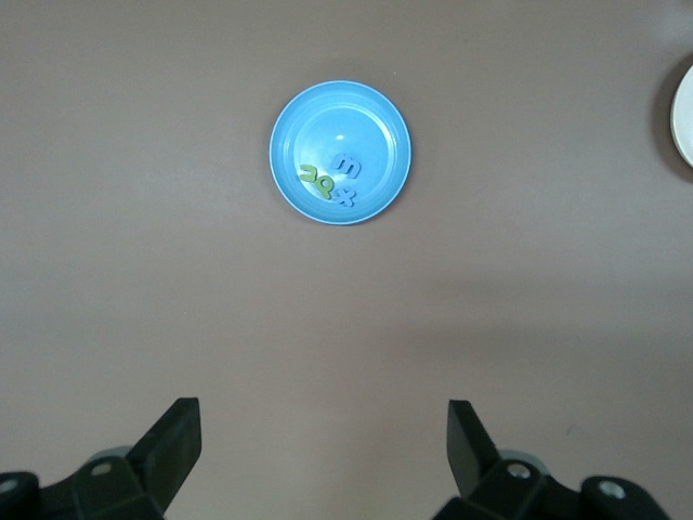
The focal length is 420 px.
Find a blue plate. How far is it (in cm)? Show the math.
Location: (340, 143)
Endpoints: (340, 80), (340, 223)
Size in the image = 223 - 80 = 143 px
Real size: about 19.8 cm
Depth = focal length * real size / size in the image = 420 * 19.8 / 143 = 58.2 cm
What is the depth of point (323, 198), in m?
0.61
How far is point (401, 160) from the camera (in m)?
0.59
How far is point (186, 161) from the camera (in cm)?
61.5
